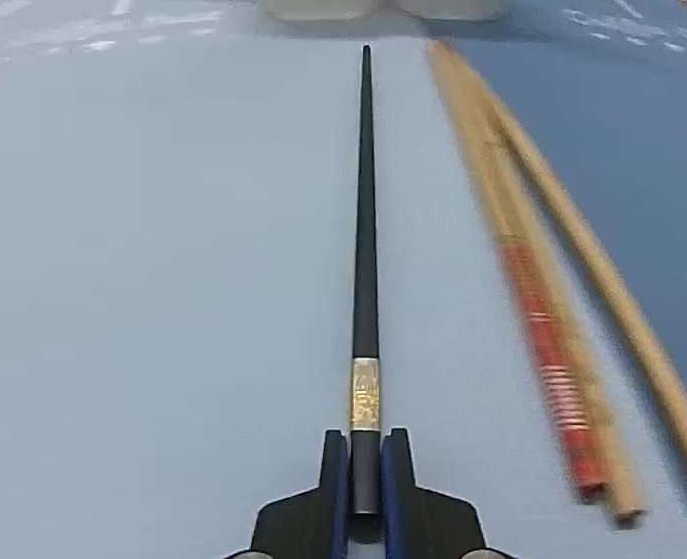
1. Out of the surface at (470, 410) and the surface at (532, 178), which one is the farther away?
The surface at (532, 178).
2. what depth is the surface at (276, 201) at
Approx. 19.8 centimeters.
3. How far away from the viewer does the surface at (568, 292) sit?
Approx. 17.0 centimeters.
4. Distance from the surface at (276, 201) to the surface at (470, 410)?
Approx. 9.5 centimeters.
